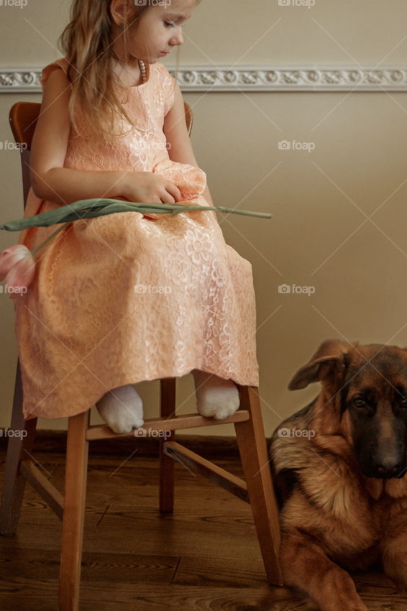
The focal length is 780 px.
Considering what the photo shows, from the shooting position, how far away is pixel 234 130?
1.99 meters

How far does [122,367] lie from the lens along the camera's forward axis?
1.26 meters

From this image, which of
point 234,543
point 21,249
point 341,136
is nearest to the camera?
point 21,249

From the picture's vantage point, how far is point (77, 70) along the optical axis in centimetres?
144

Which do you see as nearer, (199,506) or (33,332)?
(33,332)

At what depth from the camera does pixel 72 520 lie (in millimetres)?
1340

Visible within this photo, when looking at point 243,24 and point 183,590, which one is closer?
point 183,590

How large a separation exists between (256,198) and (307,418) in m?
0.64

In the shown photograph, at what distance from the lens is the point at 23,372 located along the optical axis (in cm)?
142

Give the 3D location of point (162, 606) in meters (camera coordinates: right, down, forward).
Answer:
(-0.07, 0.52, 1.41)

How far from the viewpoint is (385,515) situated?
4.98 ft

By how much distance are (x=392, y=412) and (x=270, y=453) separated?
0.30 meters

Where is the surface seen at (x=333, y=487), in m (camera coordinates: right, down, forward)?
(0.25, 0.35, 1.53)

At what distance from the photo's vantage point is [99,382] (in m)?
1.30

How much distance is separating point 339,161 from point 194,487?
897 millimetres

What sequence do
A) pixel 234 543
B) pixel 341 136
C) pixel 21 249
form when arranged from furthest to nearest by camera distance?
pixel 341 136
pixel 234 543
pixel 21 249

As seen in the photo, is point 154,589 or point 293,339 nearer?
point 154,589

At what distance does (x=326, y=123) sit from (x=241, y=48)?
11.4 inches

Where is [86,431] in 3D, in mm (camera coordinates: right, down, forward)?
(-194, 209, 1330)

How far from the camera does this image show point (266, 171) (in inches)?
78.4

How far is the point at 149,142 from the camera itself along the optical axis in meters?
1.53

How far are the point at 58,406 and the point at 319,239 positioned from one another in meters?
0.94

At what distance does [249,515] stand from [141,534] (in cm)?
26
